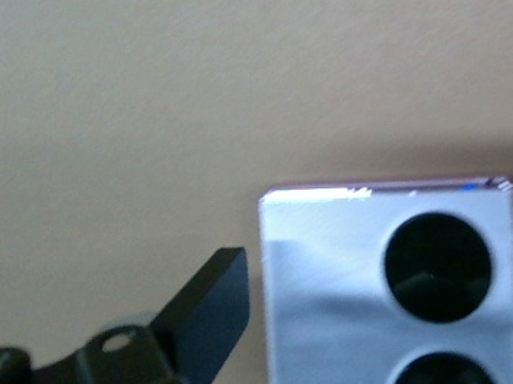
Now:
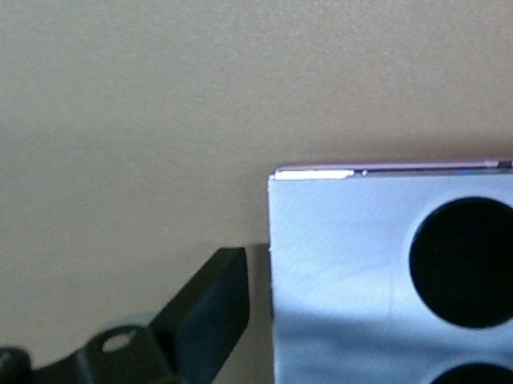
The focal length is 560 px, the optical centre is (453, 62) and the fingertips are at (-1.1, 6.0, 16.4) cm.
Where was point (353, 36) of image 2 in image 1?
[345, 47]
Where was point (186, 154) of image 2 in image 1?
[185, 159]
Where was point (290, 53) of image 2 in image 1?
[284, 65]
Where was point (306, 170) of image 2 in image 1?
[294, 189]
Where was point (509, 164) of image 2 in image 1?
[467, 183]
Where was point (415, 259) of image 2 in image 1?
[388, 264]
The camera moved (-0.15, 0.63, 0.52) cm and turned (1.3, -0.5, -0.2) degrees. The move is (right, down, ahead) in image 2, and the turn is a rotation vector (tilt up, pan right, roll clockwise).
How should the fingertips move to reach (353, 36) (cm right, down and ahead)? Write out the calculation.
Same point in image 1: (345, 47)
Lens distortion: small
Without the rotation = (345, 47) rotated by (-1.3, 0.5, 0.2) degrees = (350, 59)
Parallax in y = 59 − 36 = 23 px
Pixels from centre = 59 − 62 = -3 px
Depth = (focal length × move down − pixels from centre × move ahead) / parallax = (560 × 0.63 − (-3) × 0.52) / 23 = (352.8 − (-1.56)) / 23 = 354.36 / 23 = 15.4 cm
Right of the camera = (x − centre x) × depth / focal length = (353 − 453) × 15.4 / 560 = -2.8 cm
Down from the camera = (y − centre y) × depth / focal length = (36 − 62) × 15.4 / 560 = -0.7 cm
Offset = (right, down, depth) − fingertips = (-2.8, -0.7, 15.4) − (-1.1, 6.0, 16.4) = (-1.7, -6.7, -1.0) cm
If I closed now, would that point be between the fingertips? no
